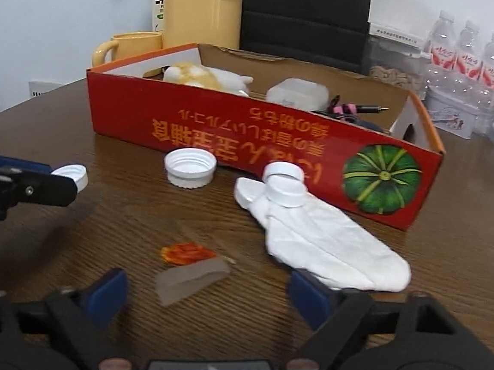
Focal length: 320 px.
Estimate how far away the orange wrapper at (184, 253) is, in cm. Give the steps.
Real span ≈ 3.0 cm
Opposite edges: (160, 255), (213, 252)
Span in the image = √((213 − 160)² + (255 − 252)²) = 53 px
Depth = focal length × real span ÷ span in the image = 320 × 3.0 ÷ 53 = 18.1 cm
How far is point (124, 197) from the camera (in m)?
0.236
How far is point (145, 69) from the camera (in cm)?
36.1
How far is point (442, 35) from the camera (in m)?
0.446
